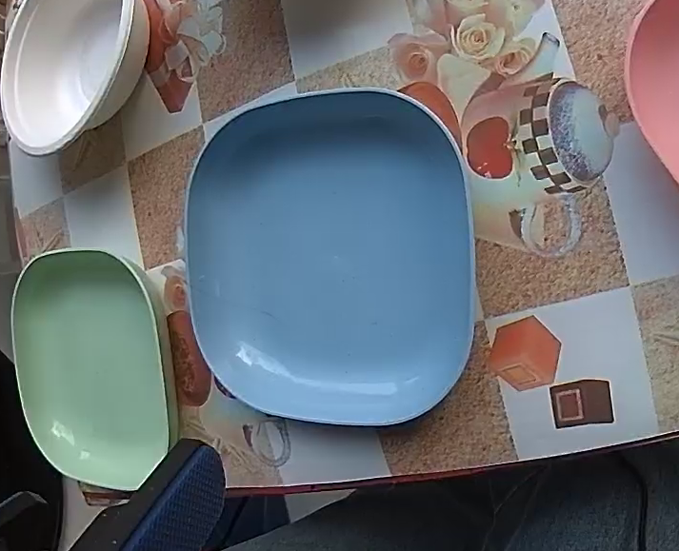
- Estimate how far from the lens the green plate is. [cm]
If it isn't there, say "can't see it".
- 29.2 cm
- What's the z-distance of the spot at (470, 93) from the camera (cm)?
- 19.3 cm
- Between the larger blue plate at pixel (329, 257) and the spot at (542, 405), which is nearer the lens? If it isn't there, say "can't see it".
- the spot at (542, 405)
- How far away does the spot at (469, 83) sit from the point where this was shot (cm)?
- 19.3 cm
